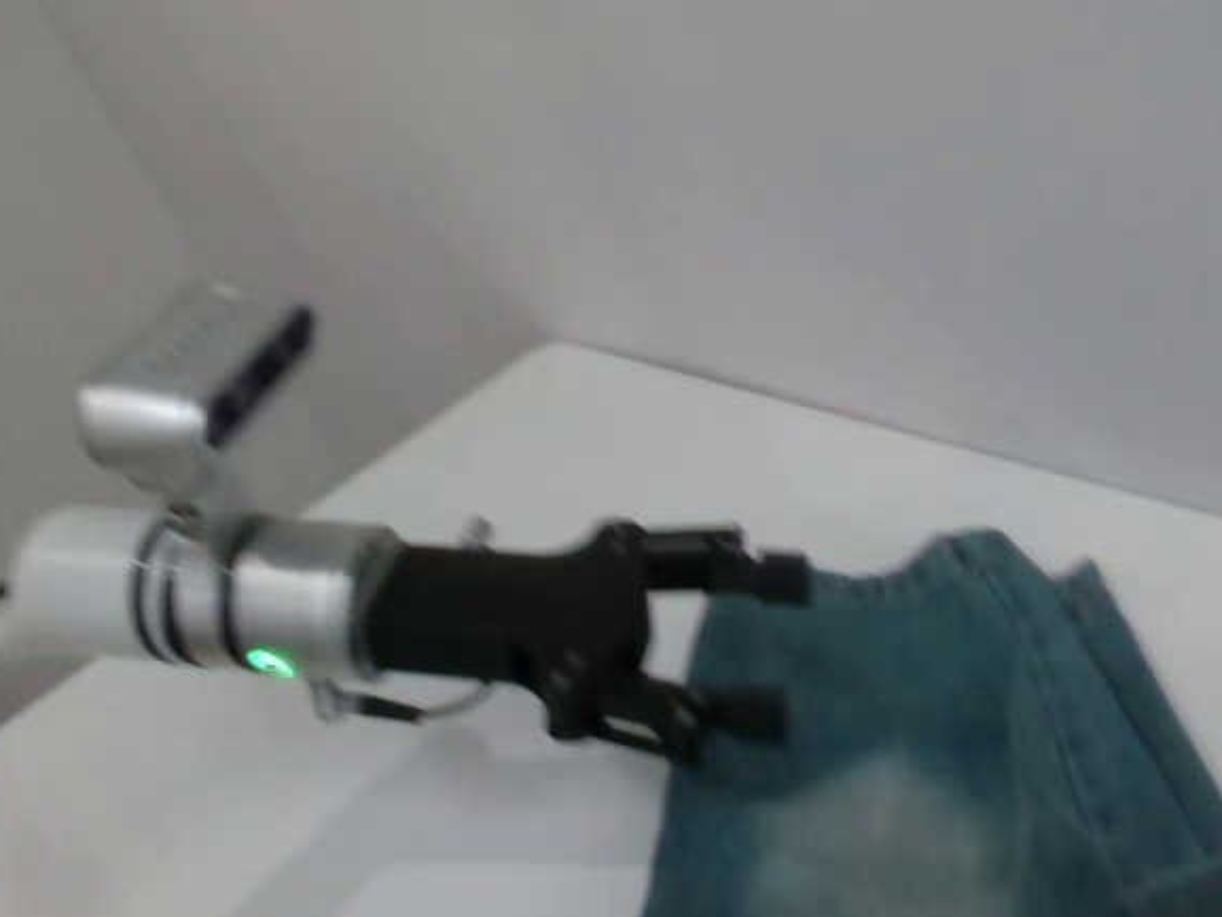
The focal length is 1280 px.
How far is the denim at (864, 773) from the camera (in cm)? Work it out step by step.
Physical size ~ 21.5 cm
Endpoints: (672, 775), (1206, 771)
Size in the image = sqrt((1206 - 672)**2 + (775 - 771)**2) = 534 px
Depth = focal length * physical size / size in the image = 1280 * 21.5 / 534 = 51.5 cm
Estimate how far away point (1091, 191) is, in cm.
51.3
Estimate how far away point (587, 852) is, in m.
0.582
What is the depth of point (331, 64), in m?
0.992
